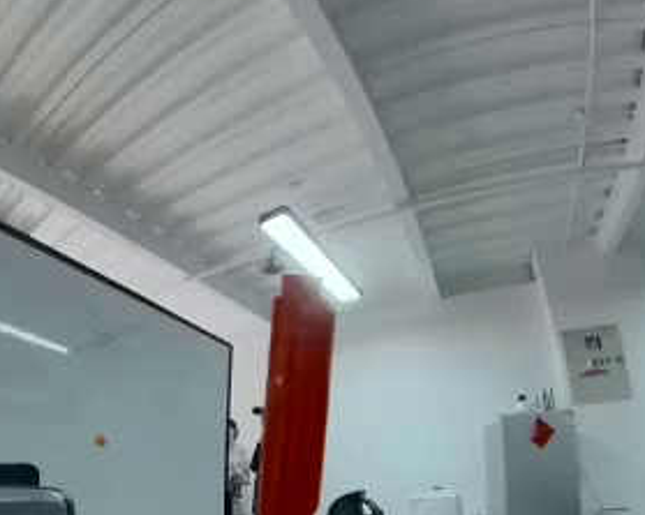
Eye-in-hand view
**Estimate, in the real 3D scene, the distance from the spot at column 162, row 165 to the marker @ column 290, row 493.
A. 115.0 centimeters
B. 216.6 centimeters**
B

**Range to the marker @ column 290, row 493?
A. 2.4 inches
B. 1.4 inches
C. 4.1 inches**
A

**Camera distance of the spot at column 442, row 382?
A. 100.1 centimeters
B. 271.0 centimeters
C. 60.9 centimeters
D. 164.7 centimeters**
B

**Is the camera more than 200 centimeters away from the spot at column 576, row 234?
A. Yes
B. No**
A

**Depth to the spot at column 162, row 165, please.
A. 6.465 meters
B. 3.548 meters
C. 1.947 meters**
C

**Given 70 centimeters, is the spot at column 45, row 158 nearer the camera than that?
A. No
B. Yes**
A

